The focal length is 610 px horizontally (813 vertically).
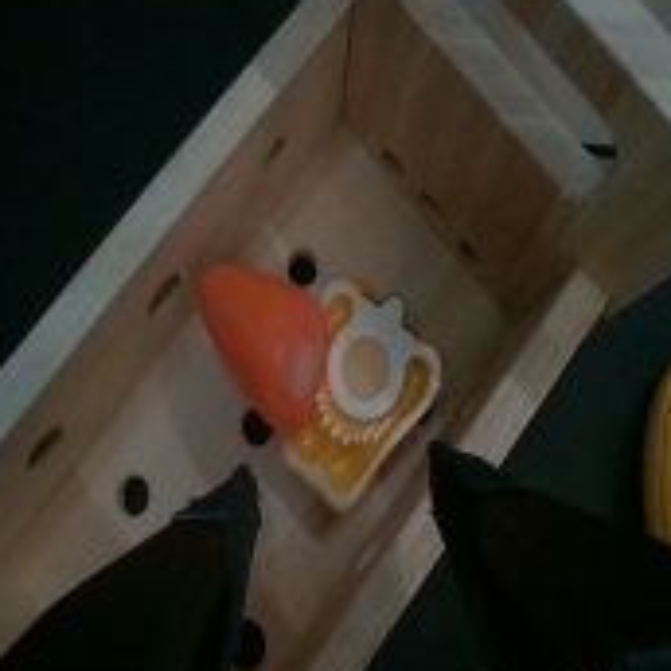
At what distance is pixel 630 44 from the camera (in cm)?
15.1

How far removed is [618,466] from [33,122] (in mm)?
280

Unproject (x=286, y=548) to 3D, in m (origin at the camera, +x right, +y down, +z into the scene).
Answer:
(-0.019, 0.063, 0.239)

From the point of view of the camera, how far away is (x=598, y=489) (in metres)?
0.251

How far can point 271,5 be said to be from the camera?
0.960 ft

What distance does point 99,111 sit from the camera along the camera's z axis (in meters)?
0.281

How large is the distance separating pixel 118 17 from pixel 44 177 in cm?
6.6

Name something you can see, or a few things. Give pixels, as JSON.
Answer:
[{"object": "toolbox", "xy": [181, 275]}]

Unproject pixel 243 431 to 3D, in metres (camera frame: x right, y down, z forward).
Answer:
(-0.037, 0.029, 0.246)

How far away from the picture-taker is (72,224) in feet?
0.892

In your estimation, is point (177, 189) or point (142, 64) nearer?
point (177, 189)

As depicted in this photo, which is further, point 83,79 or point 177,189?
point 83,79

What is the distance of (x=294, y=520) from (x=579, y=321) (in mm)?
120

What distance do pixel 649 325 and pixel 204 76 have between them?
0.214m

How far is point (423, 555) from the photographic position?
17.5 centimetres

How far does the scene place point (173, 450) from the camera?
24.3cm

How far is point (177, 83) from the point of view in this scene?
11.21 inches
